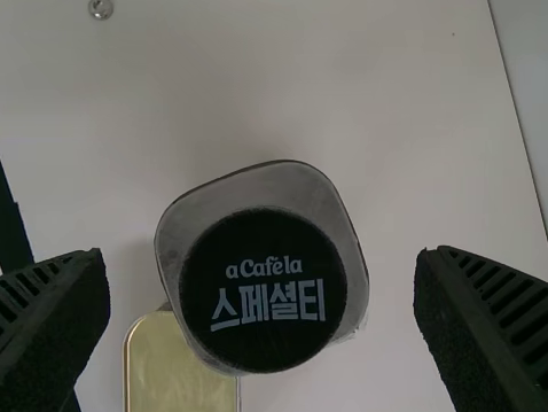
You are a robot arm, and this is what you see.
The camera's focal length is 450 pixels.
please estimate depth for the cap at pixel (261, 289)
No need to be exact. Roughly 10 cm.
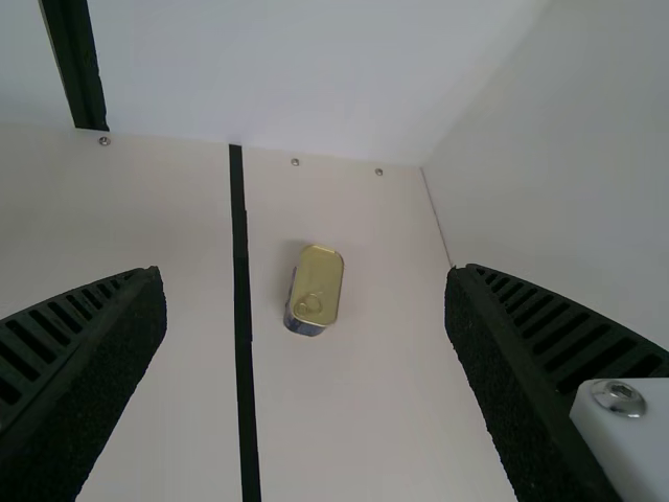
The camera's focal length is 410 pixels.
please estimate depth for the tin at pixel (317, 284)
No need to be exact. Roughly 48 cm.
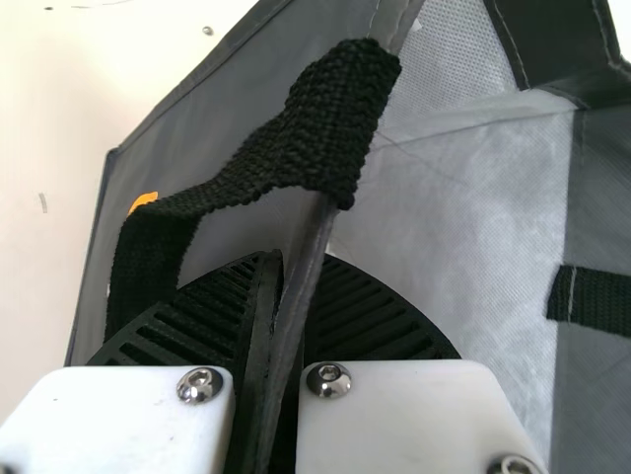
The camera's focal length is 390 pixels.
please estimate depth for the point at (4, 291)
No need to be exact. Roughly 38 cm.
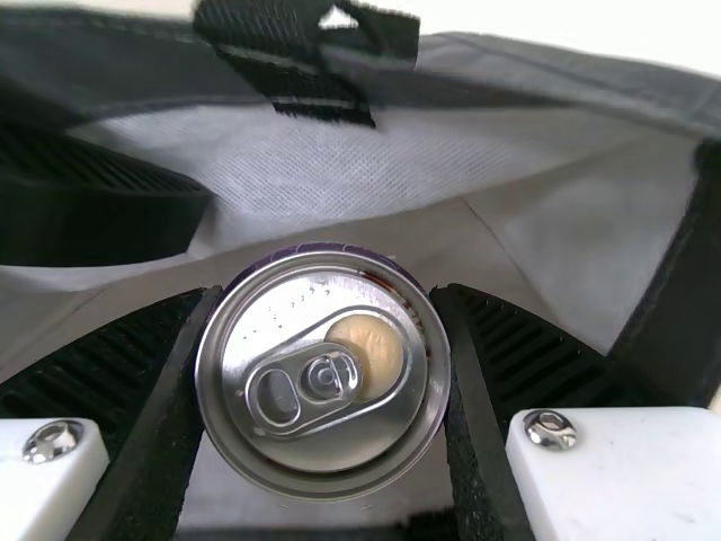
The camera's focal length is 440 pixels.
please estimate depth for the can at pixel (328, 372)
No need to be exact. Roughly 9 cm.
